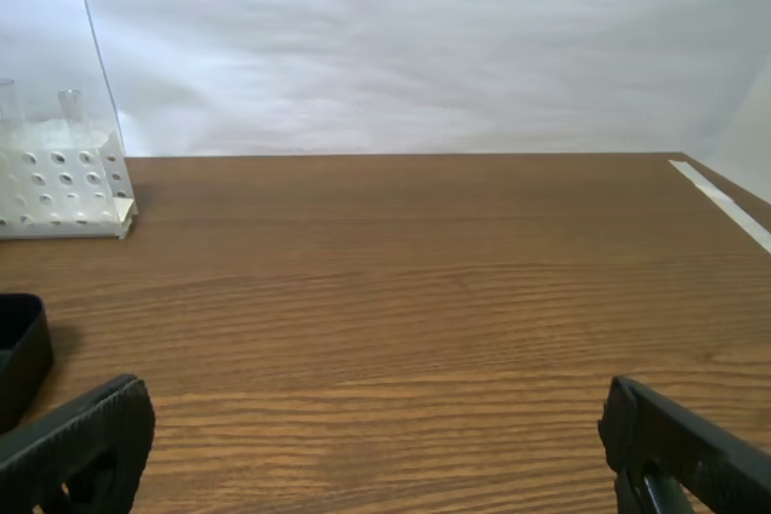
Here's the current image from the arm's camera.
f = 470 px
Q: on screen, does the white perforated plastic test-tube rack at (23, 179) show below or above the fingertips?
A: above
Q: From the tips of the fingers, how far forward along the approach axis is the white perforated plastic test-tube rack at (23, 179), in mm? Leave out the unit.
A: 280
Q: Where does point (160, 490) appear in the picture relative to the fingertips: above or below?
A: below
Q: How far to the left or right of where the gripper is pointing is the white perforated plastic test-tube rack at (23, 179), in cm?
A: left: 32.0
